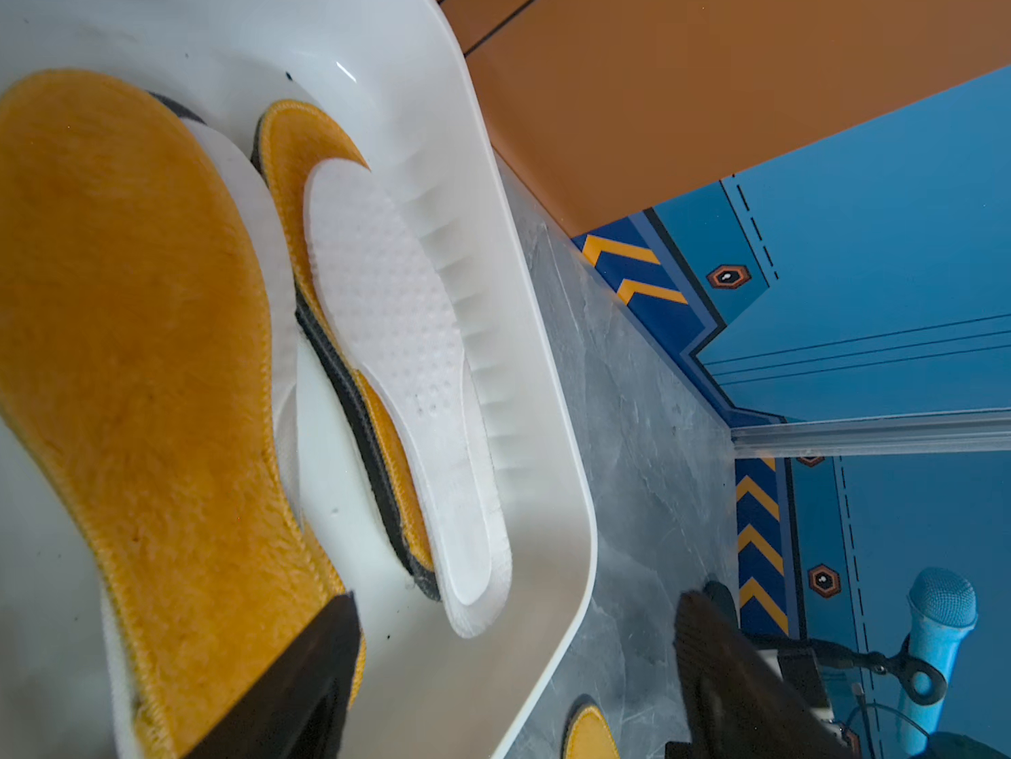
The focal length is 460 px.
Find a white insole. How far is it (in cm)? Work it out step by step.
Location: (383, 296)
Opposite edges: (327, 160), (505, 599)
Size in pixels = sqrt((505 - 327)^2 + (599 - 160)^2) = 474 px
Actual size: about 23.5 cm
Distance = focal length * actual size / size in pixels = 460 * 23.5 / 474 = 22.8 cm
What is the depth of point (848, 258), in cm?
46.3
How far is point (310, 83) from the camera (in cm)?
25.6
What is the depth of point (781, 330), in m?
0.59
